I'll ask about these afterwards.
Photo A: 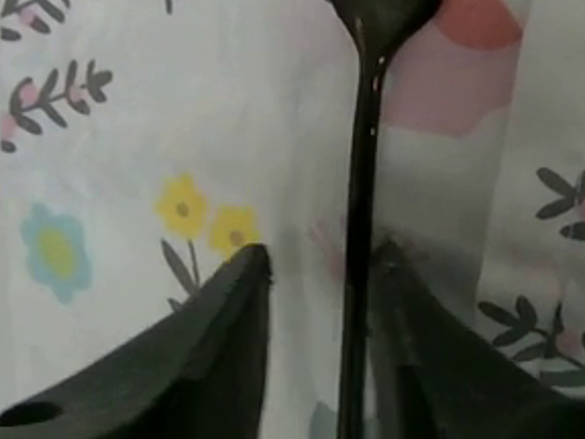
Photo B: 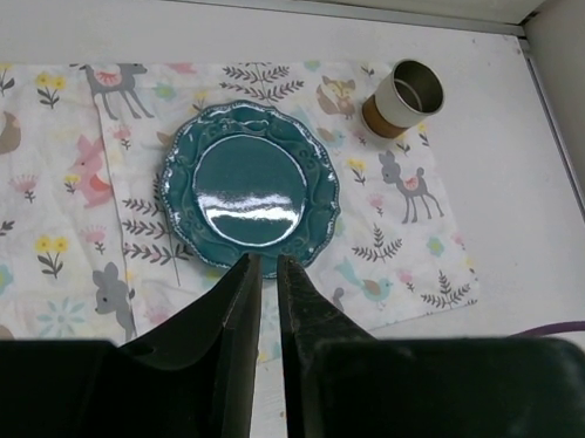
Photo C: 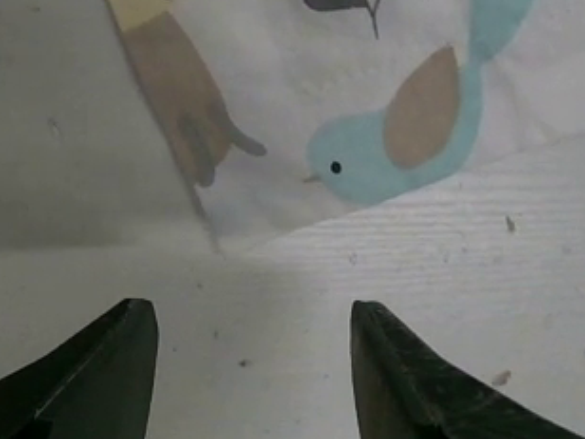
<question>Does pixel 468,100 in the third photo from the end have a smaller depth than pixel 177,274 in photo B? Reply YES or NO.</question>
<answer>YES</answer>
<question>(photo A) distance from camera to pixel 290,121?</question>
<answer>15.4 cm</answer>
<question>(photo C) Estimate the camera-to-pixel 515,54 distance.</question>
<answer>16.0 cm</answer>
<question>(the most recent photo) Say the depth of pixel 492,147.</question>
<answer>16.9 cm</answer>
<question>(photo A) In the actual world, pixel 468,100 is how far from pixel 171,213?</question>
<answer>7.5 cm</answer>
